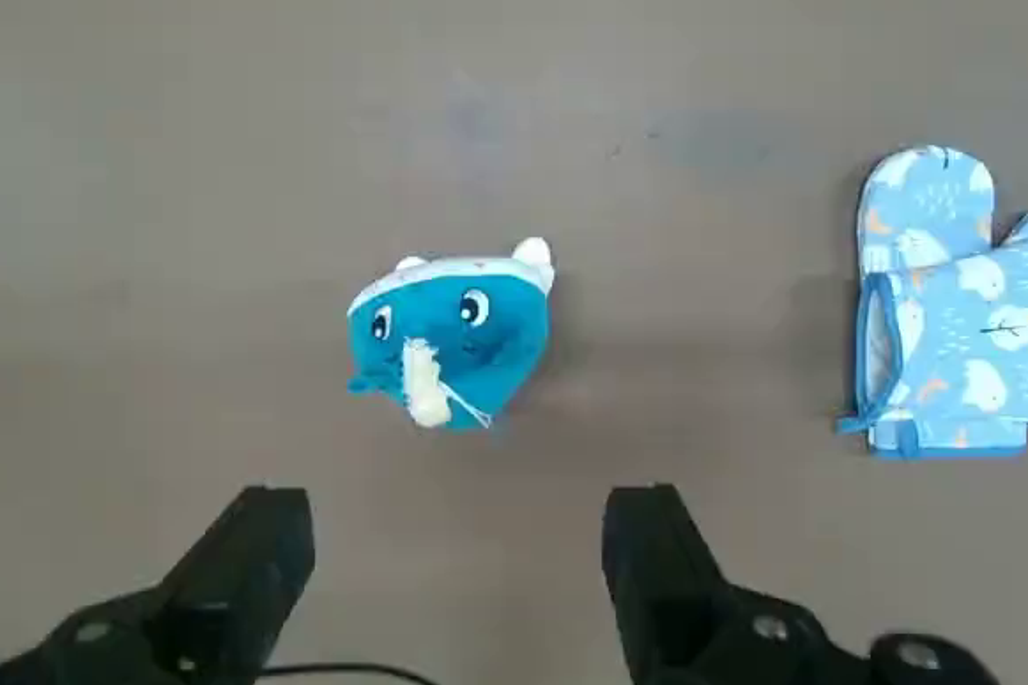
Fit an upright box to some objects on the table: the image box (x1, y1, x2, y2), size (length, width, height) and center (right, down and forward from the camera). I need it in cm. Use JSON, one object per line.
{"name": "blue plush toy", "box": [349, 237, 554, 430], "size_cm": [13.7, 11.0, 18.9], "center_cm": [-3.9, -1.2, 51.0]}

